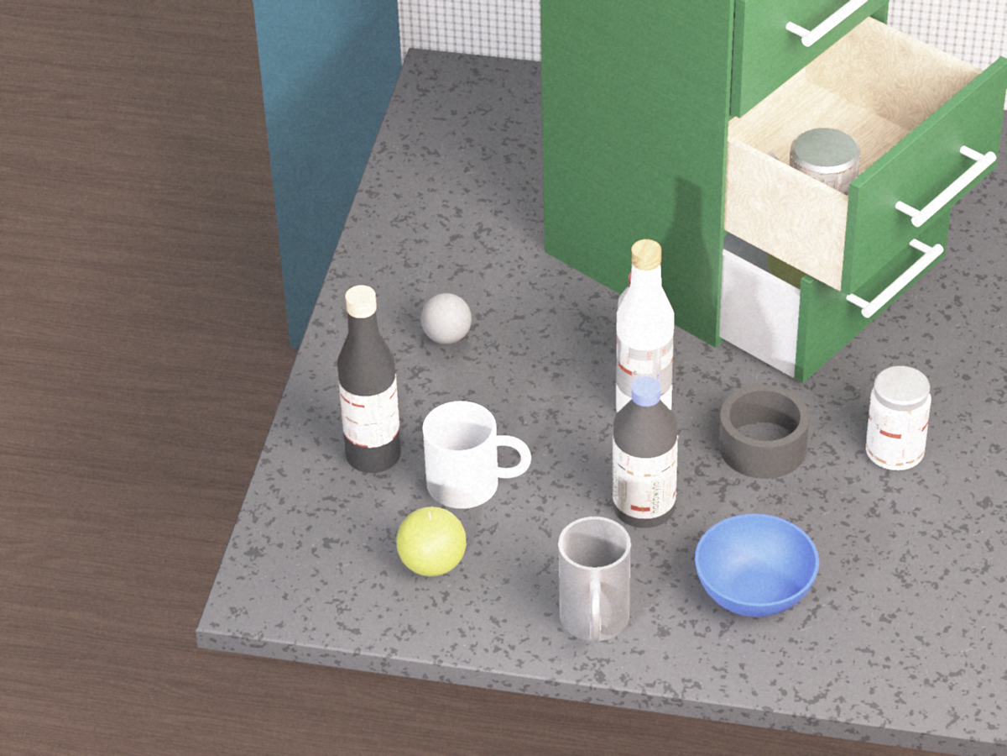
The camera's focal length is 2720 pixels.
- how far away is the bottle at (367, 389) from the camera in this shot
[meters] Digits only.
= 2.84
- Please tell me the depth of the jar at (898, 417) as seen from the camera. [meters] Digits only.
= 2.85
- distance camera the ball at (446, 318)
[meters] Digits only.
= 3.03
- Compare pixel (374, 325) with pixel (264, 100): which one is closer to the camera?
= pixel (374, 325)
- Is the mug at (594, 578) further away from the camera than pixel (548, 227)? True or false?
= false
- Please identify which of pixel (337, 700) and pixel (289, 392) is nearest the camera.
= pixel (289, 392)
